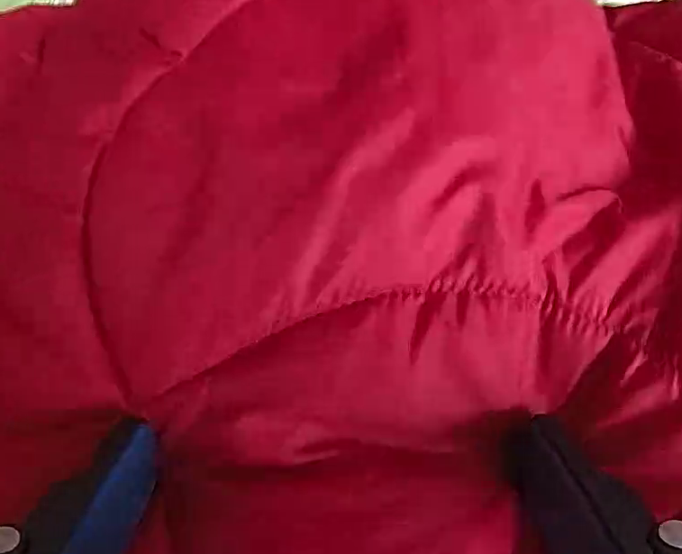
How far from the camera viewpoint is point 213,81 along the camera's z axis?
5.39 inches

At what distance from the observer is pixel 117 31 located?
157 mm

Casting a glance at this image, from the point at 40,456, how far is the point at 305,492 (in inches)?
2.27

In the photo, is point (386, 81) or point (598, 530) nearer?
point (598, 530)

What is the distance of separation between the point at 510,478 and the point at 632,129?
95 millimetres

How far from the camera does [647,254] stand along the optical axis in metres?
0.109

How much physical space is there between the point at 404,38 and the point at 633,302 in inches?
3.27

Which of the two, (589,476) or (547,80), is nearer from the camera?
(589,476)

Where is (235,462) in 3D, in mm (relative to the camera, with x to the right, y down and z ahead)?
(-21, 36, 103)

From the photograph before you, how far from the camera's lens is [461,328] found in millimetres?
104

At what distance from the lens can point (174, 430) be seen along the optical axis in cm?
10.4

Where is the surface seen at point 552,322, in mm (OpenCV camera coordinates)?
(42, 9, 105)

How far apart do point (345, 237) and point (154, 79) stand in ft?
0.262

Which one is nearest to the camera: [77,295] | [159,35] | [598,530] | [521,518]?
[598,530]

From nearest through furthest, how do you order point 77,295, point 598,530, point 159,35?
point 598,530, point 77,295, point 159,35

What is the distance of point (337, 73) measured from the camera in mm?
129

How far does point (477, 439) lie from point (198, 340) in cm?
5.8

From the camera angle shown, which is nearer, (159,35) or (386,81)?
(386,81)

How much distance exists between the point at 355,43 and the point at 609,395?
10.2 cm

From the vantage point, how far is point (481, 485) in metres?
0.097

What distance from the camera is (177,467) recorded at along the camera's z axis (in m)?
0.106

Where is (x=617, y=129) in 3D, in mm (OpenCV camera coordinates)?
(72, -38, 127)

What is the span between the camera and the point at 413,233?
0.355 feet
